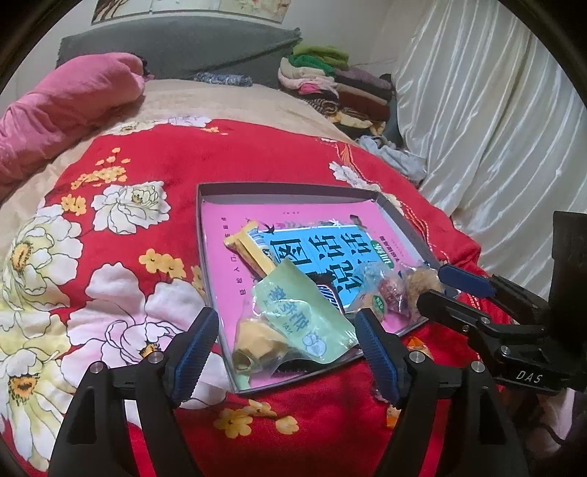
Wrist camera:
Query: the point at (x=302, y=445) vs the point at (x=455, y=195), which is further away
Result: The point at (x=455, y=195).
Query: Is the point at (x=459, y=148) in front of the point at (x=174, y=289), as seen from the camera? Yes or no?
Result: No.
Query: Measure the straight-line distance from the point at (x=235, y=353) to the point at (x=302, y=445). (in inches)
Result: 3.6 in.
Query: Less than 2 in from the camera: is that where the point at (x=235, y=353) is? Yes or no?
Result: No.
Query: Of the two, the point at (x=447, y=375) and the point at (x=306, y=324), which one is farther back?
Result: The point at (x=306, y=324).
